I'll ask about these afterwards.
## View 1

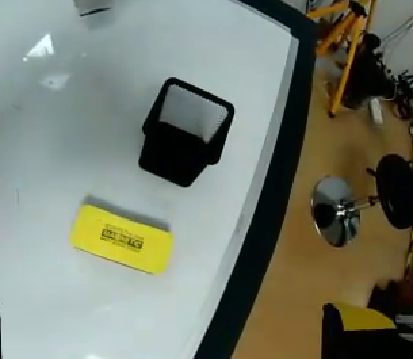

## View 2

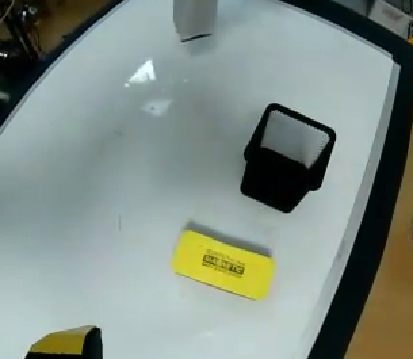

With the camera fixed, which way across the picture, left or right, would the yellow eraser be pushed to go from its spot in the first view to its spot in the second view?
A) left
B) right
B
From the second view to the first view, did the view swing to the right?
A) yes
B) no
A
